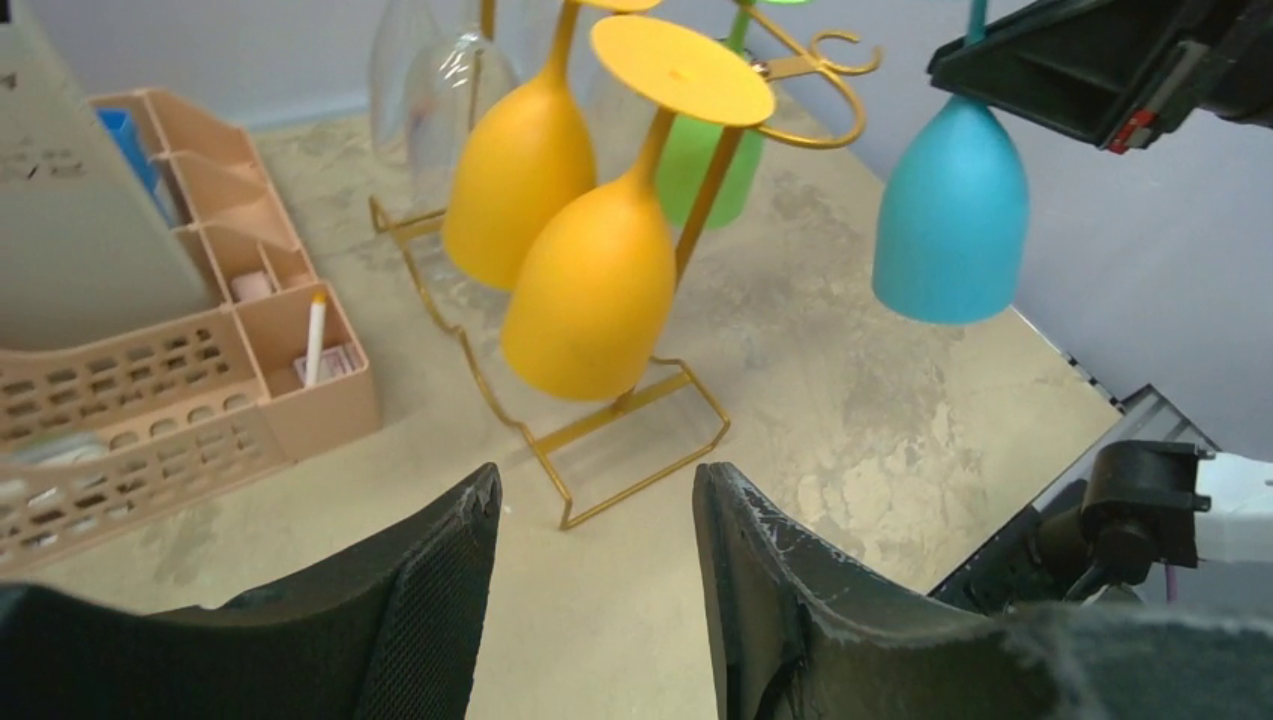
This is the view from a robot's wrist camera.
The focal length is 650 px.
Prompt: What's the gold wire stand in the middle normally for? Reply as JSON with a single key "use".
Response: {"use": "holding stemmed glasses upside down"}

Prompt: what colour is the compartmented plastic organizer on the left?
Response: The organizer is a light pinkish-peach colour.

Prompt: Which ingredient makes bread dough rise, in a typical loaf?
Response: Yeast

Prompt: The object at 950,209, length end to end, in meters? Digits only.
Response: 0.114

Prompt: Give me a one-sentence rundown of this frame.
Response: Colourful stemmed glasses hang upside down on a gold metal stand on a worn tabletop, with a pink plastic organizer to the left and a second gripper holding one of the glasses at the upper right.

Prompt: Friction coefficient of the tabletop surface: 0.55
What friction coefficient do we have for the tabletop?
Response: 0.55

